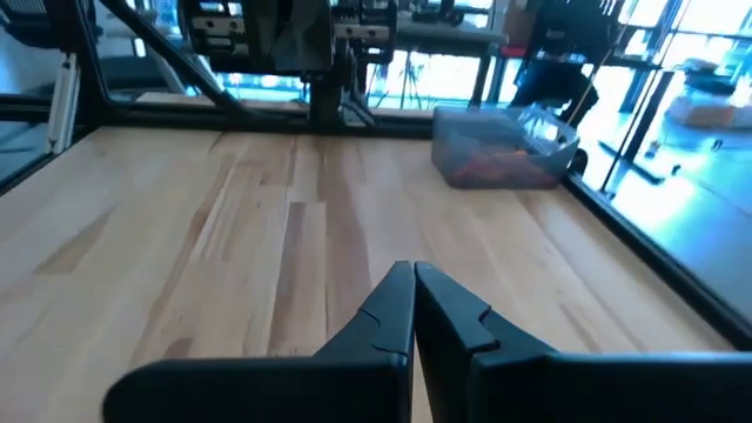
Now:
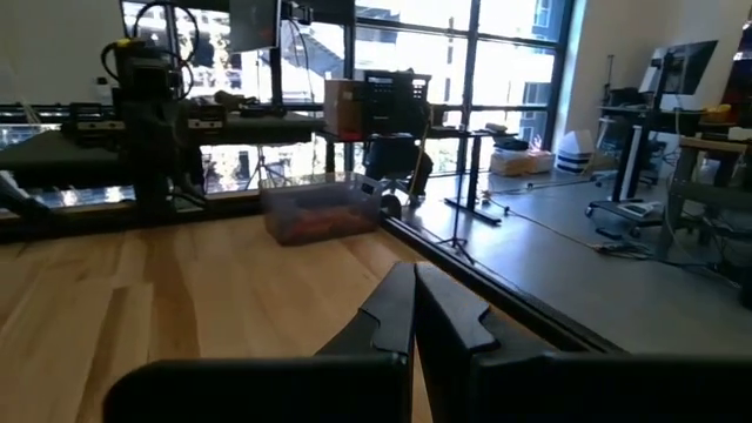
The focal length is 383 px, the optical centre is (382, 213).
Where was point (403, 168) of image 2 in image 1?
[559, 95]
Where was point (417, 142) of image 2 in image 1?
[588, 68]
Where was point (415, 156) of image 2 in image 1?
[580, 86]
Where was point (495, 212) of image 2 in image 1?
[659, 168]
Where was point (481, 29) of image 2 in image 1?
out of view
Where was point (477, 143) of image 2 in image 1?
[665, 81]
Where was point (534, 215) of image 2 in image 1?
[711, 181]
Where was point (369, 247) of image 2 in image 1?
[547, 208]
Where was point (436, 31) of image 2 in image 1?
out of view
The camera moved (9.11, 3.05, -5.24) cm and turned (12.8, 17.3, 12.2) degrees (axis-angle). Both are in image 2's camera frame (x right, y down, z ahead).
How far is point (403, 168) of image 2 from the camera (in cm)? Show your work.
In image 1: (559, 95)
Lens distortion: small
Without the rotation = (559, 95) rotated by (-12.8, -17.3, -12.2) degrees = (412, 171)
Disparity in x = 412 - 403 = 9 px, too small to triangulate
Estimated depth: about 318.9 cm
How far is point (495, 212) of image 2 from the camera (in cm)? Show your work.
In image 1: (659, 168)
Lens distortion: small
Without the rotation = (659, 168) rotated by (-12.8, -17.3, -12.2) degrees = (504, 217)
Disparity in x = 504 - 495 = 9 px, too small to triangulate
Estimated depth: about 364.2 cm
